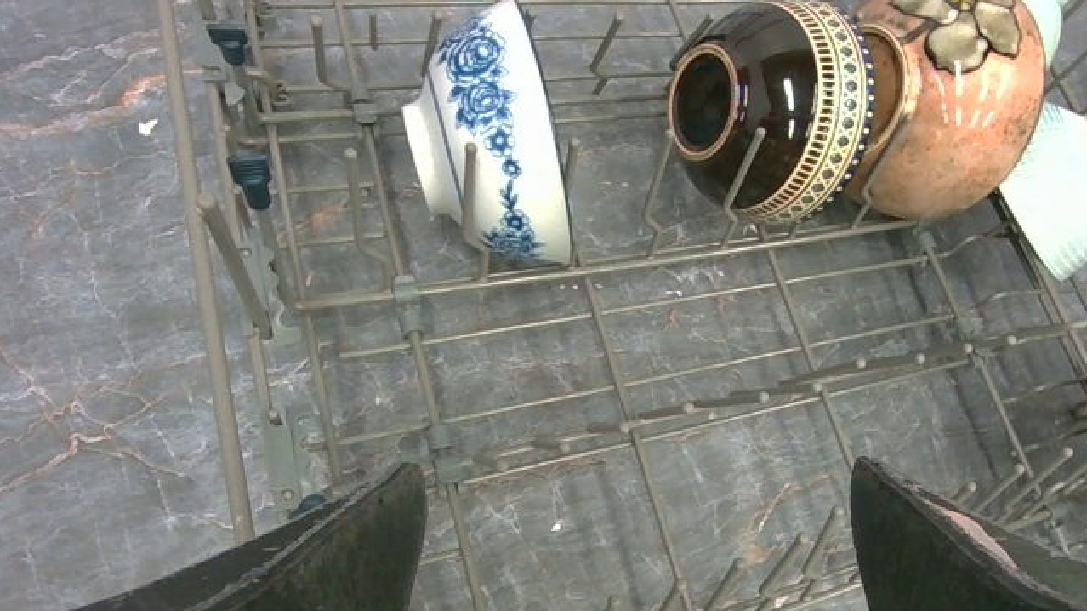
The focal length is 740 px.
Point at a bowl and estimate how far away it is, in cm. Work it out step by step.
Pixel: (480, 104)
Edges: (455, 31), (512, 258)
Size in pixels = √((512 - 455)² + (258 - 31)²) = 234 px
Actual size ≈ 9.3 cm
Distance from the camera = focal length × actual size / size in pixels = 740 × 9.3 / 234 = 29.4 cm
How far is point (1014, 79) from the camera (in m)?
0.352
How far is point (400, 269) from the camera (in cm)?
37.6
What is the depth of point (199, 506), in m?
0.321
